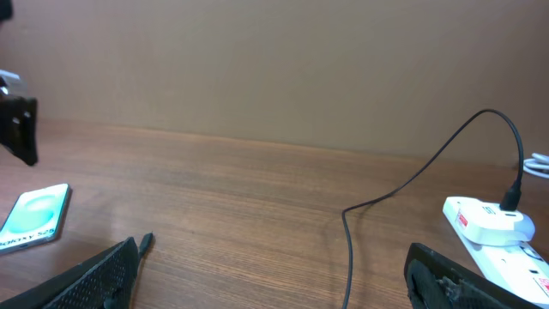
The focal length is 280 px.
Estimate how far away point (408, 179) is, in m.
0.495
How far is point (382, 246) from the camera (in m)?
0.351
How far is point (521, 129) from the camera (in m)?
0.514
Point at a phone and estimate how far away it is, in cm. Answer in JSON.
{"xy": [31, 227], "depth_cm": 37.3}
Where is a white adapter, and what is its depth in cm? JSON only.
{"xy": [494, 233], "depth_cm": 30.5}
